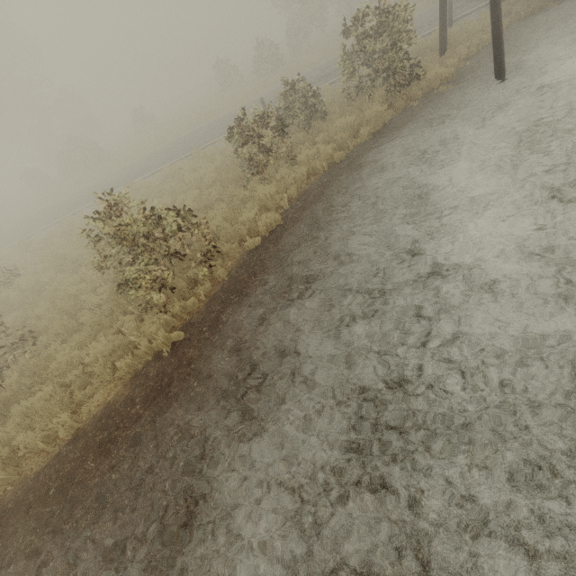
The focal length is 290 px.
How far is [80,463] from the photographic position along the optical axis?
16.1ft

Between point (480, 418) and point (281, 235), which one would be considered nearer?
point (480, 418)

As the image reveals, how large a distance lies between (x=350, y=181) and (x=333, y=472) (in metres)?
7.12

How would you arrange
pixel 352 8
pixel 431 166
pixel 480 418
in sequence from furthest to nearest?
pixel 352 8, pixel 431 166, pixel 480 418

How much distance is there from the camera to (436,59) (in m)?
11.2

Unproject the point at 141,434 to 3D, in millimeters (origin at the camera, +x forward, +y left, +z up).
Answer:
(4852, 2464, -2464)

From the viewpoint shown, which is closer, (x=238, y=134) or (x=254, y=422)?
(x=254, y=422)

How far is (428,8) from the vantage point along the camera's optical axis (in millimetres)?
19703

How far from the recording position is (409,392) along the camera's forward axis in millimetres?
3793

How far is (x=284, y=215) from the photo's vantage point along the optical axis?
8.16 metres

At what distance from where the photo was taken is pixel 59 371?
6.07 meters

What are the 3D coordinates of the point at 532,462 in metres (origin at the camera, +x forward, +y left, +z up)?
(2.94, -2.49, -1.78)

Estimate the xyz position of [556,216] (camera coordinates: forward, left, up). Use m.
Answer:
(4.85, -4.53, 1.21)

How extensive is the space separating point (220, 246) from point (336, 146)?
5.36 m

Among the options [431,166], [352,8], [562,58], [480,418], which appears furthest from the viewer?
[352,8]

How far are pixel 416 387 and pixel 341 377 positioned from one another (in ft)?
3.32

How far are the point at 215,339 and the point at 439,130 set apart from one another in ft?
27.5

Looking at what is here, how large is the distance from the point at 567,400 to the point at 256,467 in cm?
375

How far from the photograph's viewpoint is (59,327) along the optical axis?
7.49m

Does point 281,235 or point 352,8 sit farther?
point 352,8

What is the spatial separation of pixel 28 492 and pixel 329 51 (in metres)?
30.1

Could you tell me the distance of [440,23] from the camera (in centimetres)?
1084

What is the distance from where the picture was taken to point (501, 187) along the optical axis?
5.79 meters
